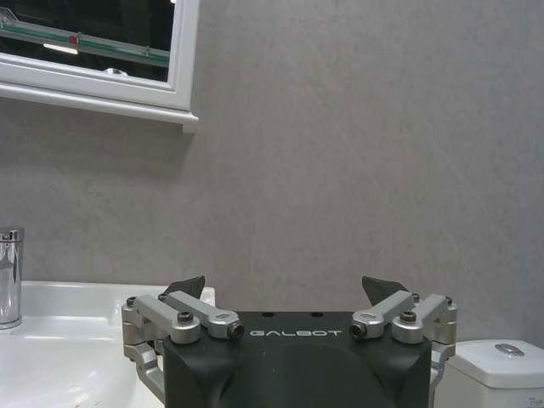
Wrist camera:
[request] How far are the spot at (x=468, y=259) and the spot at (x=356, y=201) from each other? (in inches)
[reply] Approximately 17.1 inches
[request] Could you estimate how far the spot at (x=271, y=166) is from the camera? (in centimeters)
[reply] Approximately 84.5 centimeters
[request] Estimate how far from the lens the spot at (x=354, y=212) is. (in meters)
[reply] Approximately 0.913 meters
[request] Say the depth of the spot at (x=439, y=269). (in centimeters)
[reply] Approximately 99.1 centimeters
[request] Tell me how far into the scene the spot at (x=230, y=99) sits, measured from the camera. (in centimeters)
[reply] Approximately 81.3 centimeters
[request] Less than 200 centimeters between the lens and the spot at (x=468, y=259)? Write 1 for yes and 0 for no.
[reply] 1
